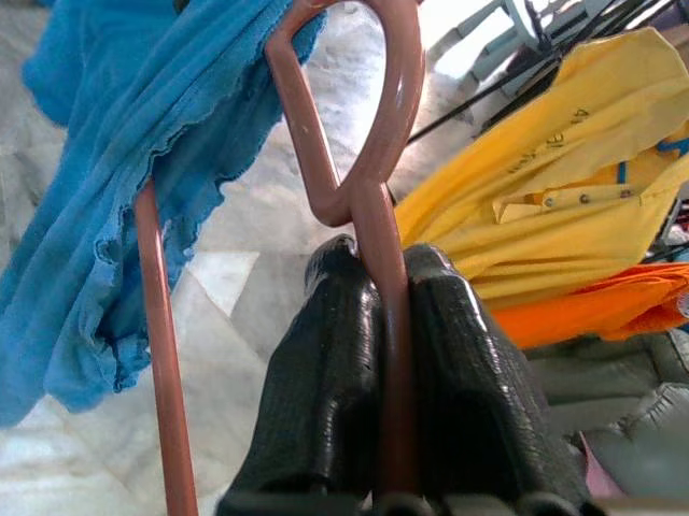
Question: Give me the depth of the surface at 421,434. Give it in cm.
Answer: Close to 6.7 cm.

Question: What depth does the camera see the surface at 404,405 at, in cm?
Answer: Maybe 6.8 cm.

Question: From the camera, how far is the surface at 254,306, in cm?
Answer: Close to 91.0 cm.

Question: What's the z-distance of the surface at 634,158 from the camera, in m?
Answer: Its depth is about 0.557 m.

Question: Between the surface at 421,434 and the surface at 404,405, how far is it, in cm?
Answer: Around 0.5 cm, point to point.

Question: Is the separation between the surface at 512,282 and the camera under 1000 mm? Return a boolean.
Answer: True

